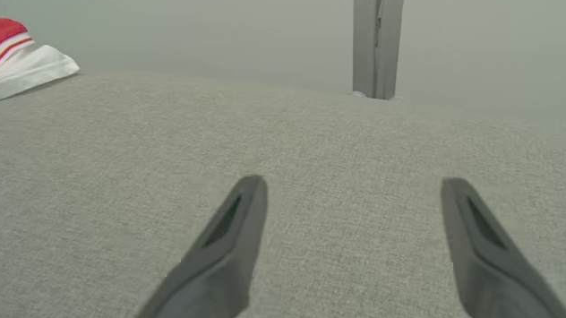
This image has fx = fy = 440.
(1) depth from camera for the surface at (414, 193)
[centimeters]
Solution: 29.4 cm
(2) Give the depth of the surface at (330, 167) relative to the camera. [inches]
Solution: 12.9 in
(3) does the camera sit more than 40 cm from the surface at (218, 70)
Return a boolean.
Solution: true
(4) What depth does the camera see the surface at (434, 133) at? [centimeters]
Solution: 36.9 cm
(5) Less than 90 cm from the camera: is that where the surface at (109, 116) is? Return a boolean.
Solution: true
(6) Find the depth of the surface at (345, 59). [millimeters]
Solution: 740 mm
